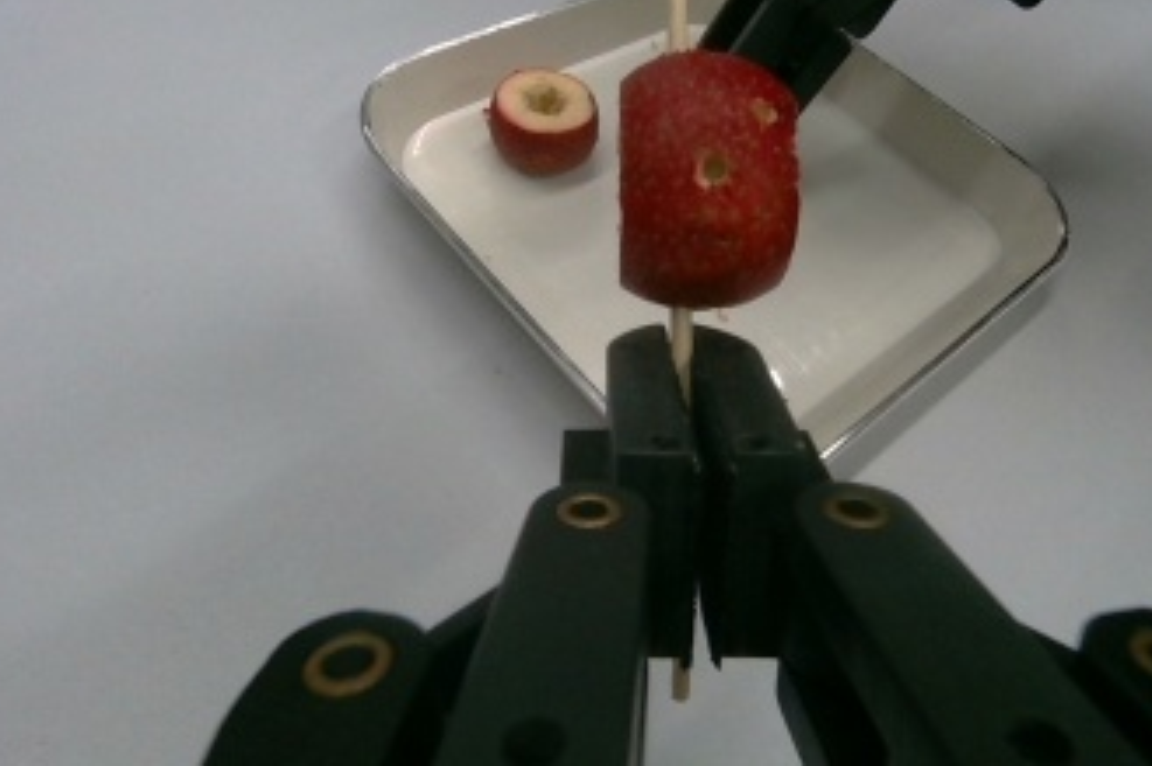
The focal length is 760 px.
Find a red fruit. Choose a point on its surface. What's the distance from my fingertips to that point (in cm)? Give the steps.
Where the fingertips would meet: pixel (660, 397), depth: about 11.4 cm
Red fruit: pixel (712, 166), depth: about 8.3 cm
Forward = object depth - fingertip depth = 8.3 - 11.4 = -3.1 cm
Right of the fingertips: about 0.3 cm
Down from the fingertips: about -2.7 cm
Distance = sqrt(forward^2 + right^2 + down^2) = sqrt((-3.1)^2 + 0.3^2 + (-2.7)^2) = 4.1 cm
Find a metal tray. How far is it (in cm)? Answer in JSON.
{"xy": [933, 239], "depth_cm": 21.5}
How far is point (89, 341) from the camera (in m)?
0.17
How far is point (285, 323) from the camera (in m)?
0.17
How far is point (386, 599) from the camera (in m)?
0.14
